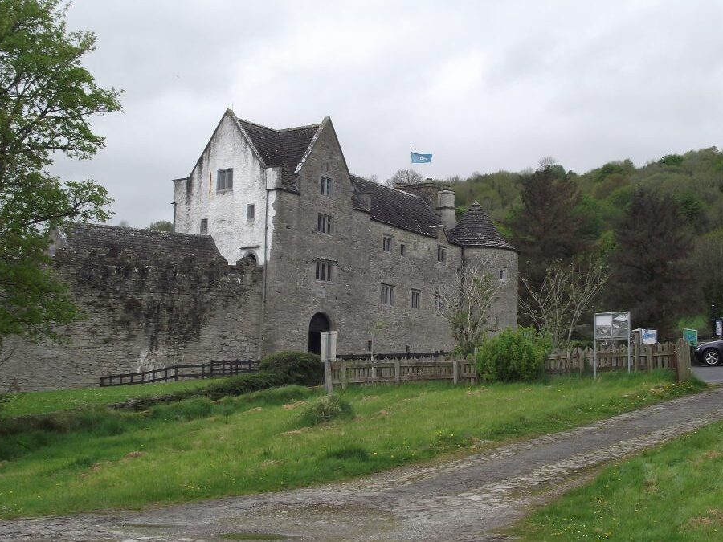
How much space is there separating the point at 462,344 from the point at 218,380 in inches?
420

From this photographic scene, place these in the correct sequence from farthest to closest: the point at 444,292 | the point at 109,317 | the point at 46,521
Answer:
1. the point at 444,292
2. the point at 109,317
3. the point at 46,521

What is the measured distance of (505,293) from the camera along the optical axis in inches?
2417

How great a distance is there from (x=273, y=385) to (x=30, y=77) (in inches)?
610

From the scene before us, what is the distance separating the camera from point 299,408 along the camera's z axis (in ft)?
90.3

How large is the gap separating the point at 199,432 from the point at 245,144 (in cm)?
2433

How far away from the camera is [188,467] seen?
18.8 meters

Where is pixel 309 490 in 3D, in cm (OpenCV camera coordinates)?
(-97, 411, 1649)

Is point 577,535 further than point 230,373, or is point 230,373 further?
point 230,373

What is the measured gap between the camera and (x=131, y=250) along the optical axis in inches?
1620

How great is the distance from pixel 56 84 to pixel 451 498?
17205 mm

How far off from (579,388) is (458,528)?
15291 millimetres

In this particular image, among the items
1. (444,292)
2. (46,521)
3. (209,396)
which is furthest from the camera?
(444,292)

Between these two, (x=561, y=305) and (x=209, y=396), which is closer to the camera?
(x=209, y=396)

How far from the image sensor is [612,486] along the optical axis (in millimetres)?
14194

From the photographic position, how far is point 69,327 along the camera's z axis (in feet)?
124

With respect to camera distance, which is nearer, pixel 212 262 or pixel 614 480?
pixel 614 480

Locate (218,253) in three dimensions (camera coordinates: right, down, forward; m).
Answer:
(-7.57, -0.93, 46.45)

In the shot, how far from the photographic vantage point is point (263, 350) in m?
44.1

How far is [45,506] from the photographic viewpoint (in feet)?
52.9

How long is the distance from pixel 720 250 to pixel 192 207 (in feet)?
150

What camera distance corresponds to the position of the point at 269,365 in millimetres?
36629

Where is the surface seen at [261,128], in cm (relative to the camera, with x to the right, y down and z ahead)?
(-554, -792, 4877)
